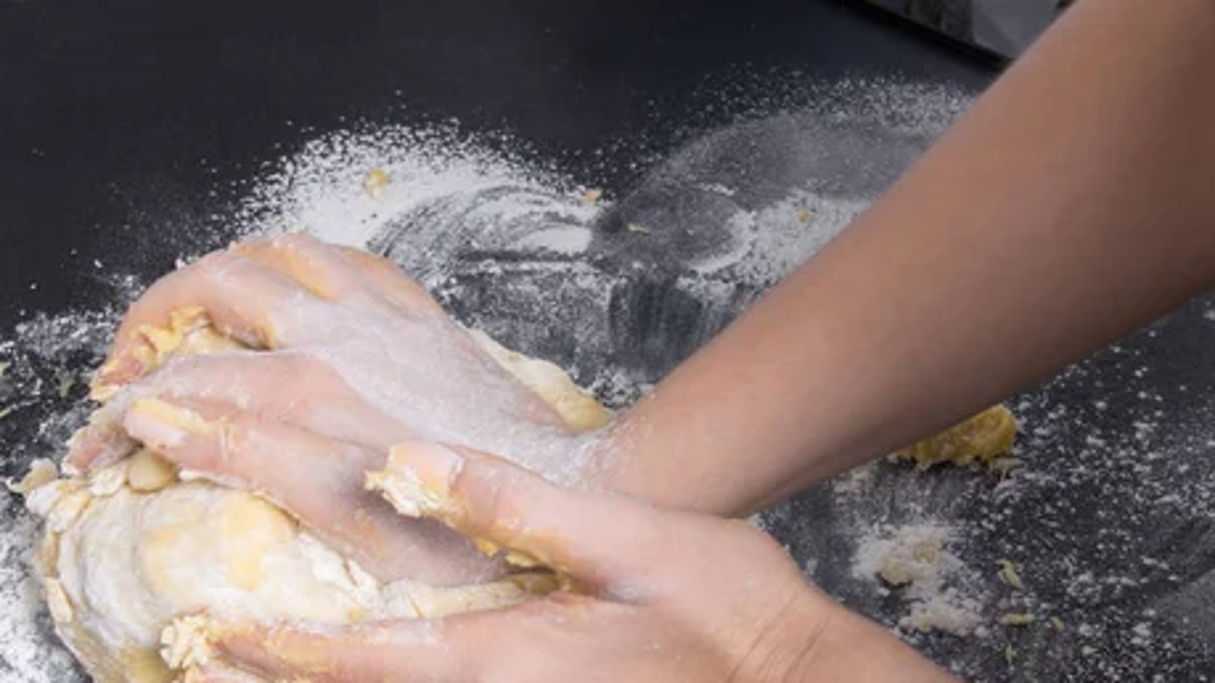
### The dough crumb at pixel (967, 440) length (millimetres)? Roughly is fine.
close to 35 millimeters

